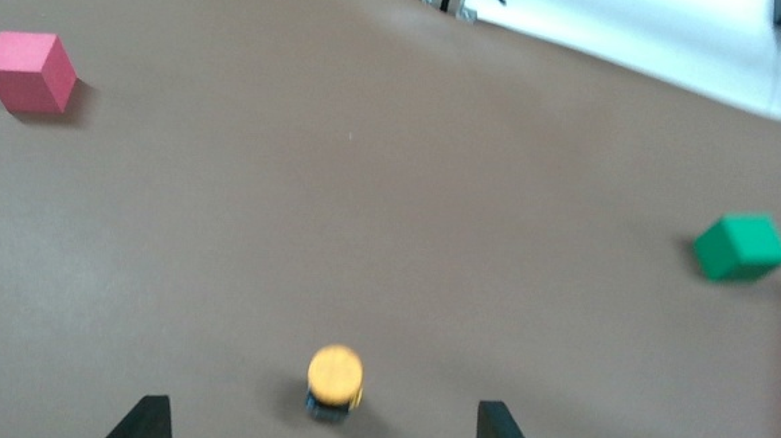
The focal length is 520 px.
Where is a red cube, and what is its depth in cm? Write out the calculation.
Location: (28, 71)
Opposite edges: (28, 32), (28, 112)
Size in the image = 112 - 32 = 80 px
Real size ≈ 8.2 cm
Distance from the camera = focal length · real size / size in the image = 520 · 8.2 / 80 = 53.3 cm
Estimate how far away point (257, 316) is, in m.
0.466
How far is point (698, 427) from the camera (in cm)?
44.3
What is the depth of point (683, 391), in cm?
45.9
